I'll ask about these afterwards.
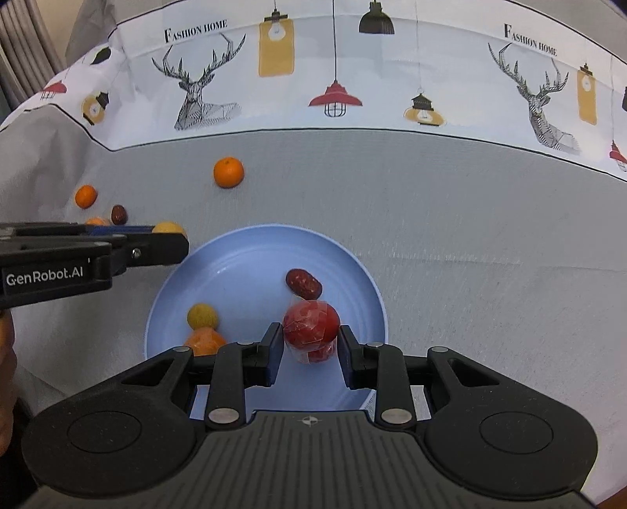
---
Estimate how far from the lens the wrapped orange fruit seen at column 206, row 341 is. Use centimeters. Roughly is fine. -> Approximately 21 cm.
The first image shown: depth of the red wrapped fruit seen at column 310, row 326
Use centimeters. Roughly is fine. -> I'd estimate 14 cm.
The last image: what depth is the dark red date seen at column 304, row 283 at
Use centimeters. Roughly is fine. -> Looks like 24 cm.
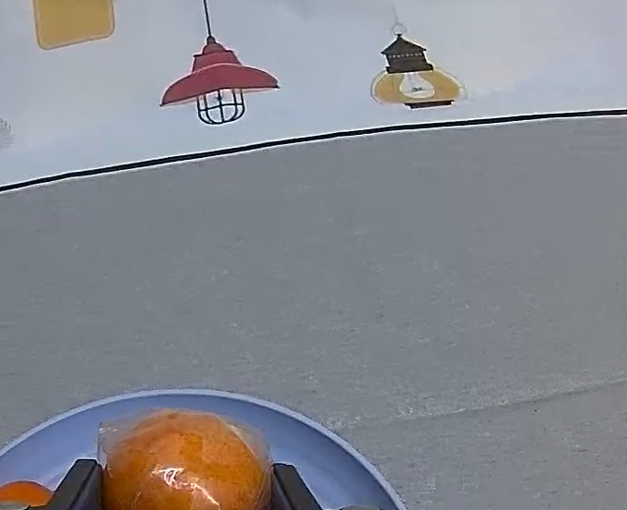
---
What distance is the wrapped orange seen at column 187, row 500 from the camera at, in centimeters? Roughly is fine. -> It's about 11 cm away.
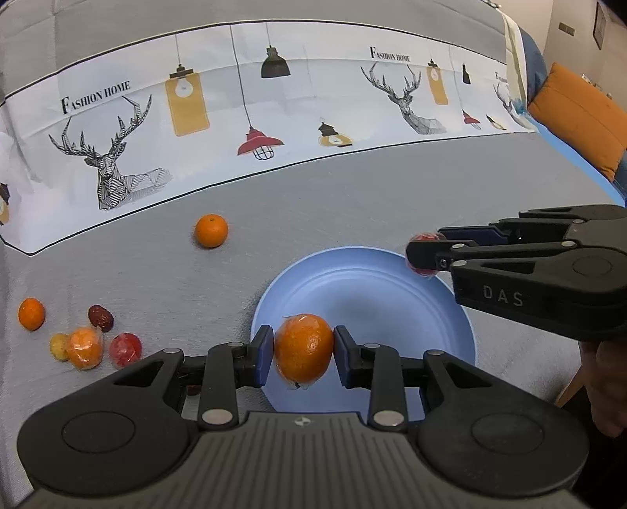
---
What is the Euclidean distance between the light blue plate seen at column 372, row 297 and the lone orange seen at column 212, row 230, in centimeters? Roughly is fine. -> Roughly 19 cm in a straight line.
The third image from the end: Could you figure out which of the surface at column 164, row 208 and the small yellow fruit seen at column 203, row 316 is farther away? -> It's the surface at column 164, row 208.
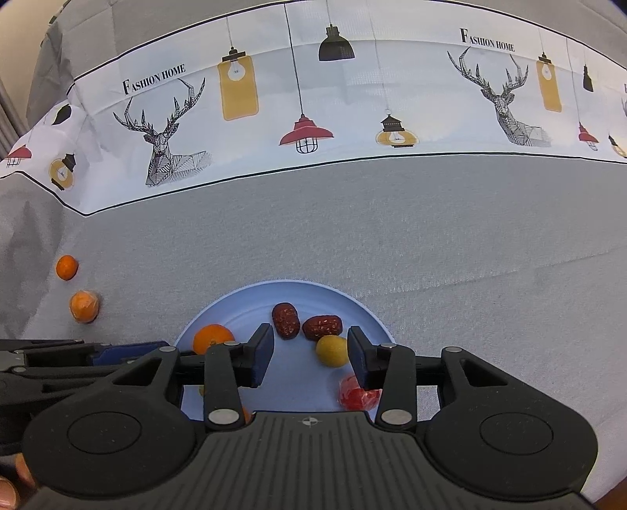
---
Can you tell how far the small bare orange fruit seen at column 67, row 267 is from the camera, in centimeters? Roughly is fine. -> 32 cm, roughly.
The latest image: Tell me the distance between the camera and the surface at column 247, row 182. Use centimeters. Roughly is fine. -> About 39 cm.
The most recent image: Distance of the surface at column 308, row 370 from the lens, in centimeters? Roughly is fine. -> About 23 cm.
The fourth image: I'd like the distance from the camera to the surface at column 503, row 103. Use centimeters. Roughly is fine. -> It's about 40 cm away.
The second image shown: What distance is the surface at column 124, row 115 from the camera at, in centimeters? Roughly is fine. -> That's 46 cm.
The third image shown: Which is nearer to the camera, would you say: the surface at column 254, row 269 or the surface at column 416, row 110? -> The closer one is the surface at column 254, row 269.
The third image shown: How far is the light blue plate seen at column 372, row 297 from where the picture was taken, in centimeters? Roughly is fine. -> 28 cm, roughly.
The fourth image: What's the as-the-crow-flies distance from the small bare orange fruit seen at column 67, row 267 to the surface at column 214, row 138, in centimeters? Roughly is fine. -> Close to 31 cm.
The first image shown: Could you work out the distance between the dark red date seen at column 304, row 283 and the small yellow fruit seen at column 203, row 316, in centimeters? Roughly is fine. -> It comes to 9 cm.
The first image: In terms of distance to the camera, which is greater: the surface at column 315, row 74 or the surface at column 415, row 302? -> The surface at column 315, row 74 is further.
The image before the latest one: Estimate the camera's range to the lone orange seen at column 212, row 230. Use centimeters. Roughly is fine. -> Somewhere near 31 cm.
